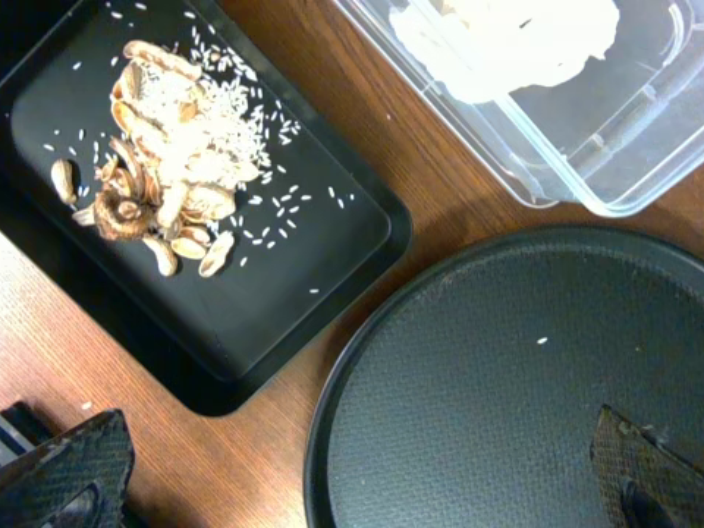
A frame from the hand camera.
What's the camera's distance to pixel (x=280, y=446)? Use inches.
Answer:
about 13.8 inches
Pixel (x=637, y=68): more than 29 inches from the lens or not? Return a boolean.
Answer:
false
How far into the scene is pixel (x=690, y=85), counting from the camera? Use inches.
Answer:
about 12.0 inches
What depth does the camera see pixel (x=126, y=336) at? Use inches.
Answer:
about 12.3 inches
Would pixel (x=703, y=467) be more than 1 inch from the camera in this shot? Return a boolean.
Answer:
true
Tell me the distance from the viewpoint to pixel (x=500, y=175). Use inches.
Answer:
about 12.8 inches
Estimate depth: pixel (x=703, y=82). Use inches.
Answer:
about 11.5 inches
What's the 3D distance pixel (x=126, y=336) to pixel (x=500, y=175)? Use inches.
Answer:
about 10.7 inches
